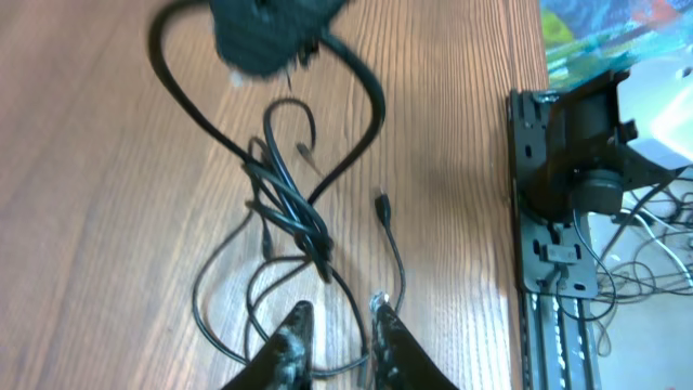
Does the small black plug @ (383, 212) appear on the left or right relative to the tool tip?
Right, judging by the image.

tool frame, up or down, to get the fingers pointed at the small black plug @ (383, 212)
It's down in the gripper's frame.

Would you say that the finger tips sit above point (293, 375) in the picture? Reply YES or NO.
YES.

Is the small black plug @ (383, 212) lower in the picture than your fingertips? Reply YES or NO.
NO.

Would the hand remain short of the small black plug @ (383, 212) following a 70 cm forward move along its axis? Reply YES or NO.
NO

